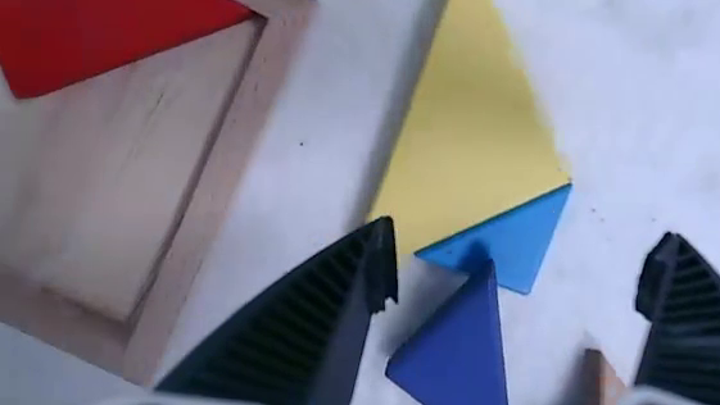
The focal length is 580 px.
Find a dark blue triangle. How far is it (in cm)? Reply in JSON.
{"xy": [461, 371], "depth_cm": 16.5}
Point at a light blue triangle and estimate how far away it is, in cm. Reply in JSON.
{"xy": [510, 233], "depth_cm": 16.2}
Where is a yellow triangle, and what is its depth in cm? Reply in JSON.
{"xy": [475, 132], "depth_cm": 15.9}
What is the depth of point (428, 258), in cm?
16.3
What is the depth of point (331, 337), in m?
0.094
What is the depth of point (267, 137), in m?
0.169
